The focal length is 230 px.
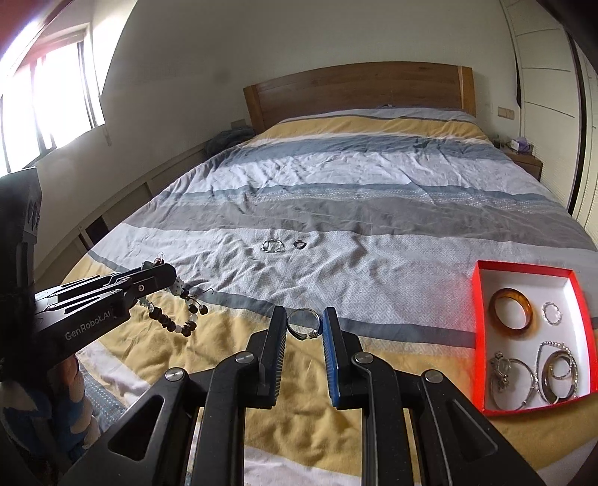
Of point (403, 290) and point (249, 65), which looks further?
point (249, 65)

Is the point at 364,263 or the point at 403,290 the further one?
the point at 364,263

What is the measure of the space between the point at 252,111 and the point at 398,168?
63.80 inches

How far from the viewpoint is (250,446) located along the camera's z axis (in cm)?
16.9

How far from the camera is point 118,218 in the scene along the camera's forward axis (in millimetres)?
1184

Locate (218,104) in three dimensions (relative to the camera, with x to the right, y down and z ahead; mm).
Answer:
(-818, -1434, 1750)

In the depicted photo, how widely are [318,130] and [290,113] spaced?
0.59 meters

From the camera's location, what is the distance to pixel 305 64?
1.35 m

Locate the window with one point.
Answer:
(49, 93)

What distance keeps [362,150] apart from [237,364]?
944 mm

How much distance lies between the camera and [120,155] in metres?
1.10

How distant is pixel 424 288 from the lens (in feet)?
0.94

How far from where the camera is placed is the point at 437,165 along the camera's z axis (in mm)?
638

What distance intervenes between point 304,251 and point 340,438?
304 mm

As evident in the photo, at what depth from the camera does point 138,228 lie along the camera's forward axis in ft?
2.17

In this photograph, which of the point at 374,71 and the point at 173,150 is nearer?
the point at 374,71

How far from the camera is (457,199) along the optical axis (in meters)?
0.45

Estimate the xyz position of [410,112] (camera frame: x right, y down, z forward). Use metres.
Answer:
(0.674, -0.901, 1.143)
